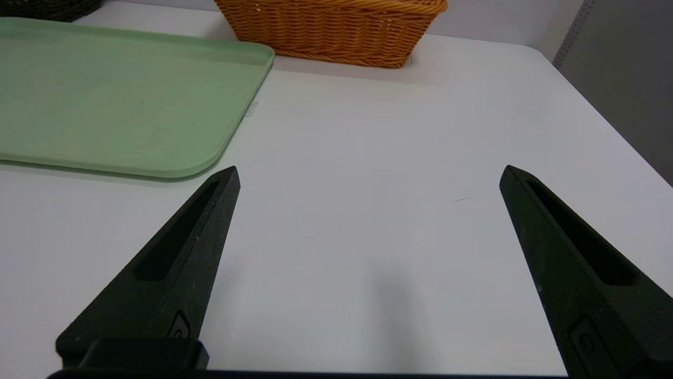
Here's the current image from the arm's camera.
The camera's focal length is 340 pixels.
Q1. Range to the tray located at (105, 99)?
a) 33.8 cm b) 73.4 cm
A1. a

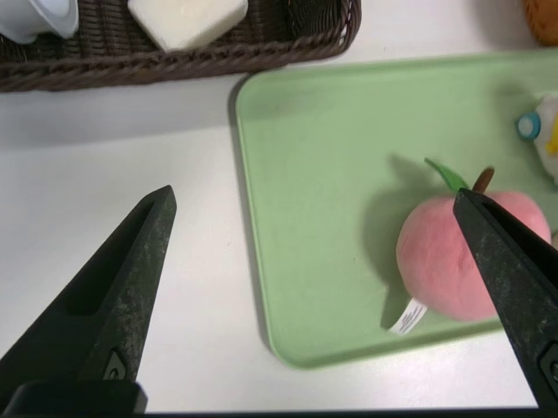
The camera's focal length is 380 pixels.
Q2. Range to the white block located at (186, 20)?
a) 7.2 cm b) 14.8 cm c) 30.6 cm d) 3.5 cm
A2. c

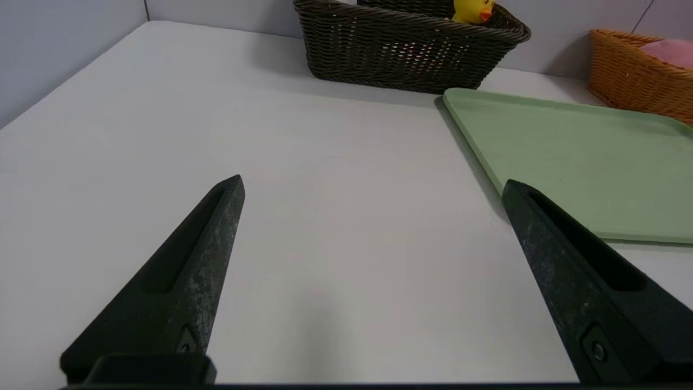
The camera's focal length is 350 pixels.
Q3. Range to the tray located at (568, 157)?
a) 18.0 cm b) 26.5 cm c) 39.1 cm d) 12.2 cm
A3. c

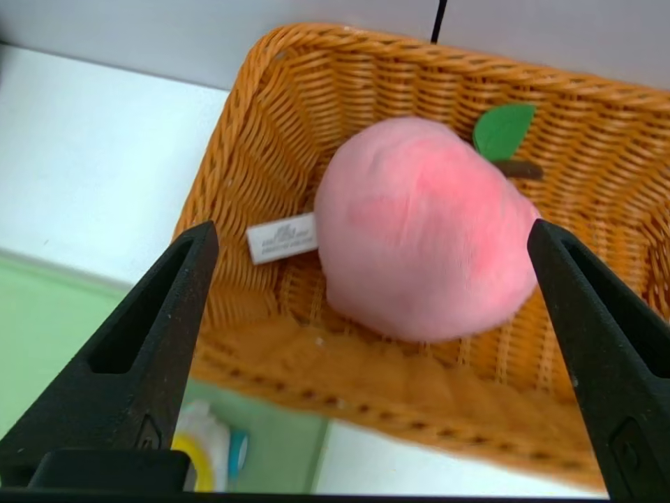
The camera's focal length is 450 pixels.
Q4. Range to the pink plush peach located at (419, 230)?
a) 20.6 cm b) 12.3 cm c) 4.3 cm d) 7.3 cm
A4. a

